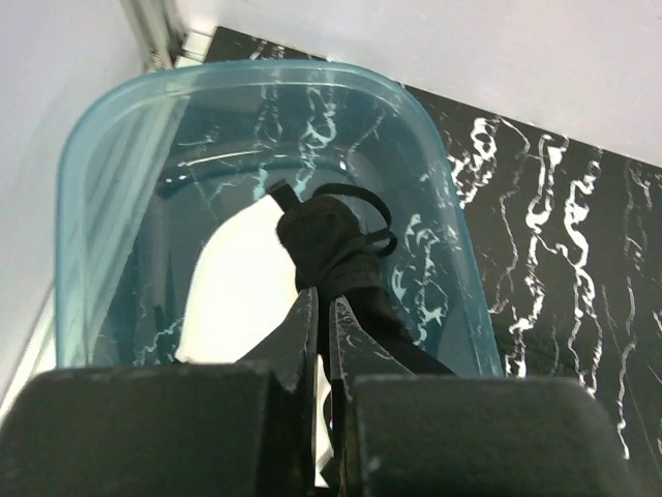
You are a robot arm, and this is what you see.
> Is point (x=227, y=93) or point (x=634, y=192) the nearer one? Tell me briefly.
point (x=227, y=93)
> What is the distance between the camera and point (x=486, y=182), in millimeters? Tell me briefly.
Around 376 mm.
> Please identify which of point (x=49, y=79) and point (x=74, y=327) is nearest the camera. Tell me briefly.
Point (x=74, y=327) is closer.
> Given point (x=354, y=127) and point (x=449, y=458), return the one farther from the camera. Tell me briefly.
That's point (x=354, y=127).
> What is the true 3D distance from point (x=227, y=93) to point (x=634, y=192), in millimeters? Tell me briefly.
Best guess: 399 mm.
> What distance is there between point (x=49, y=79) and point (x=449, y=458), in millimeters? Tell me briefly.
That's roughly 331 mm.
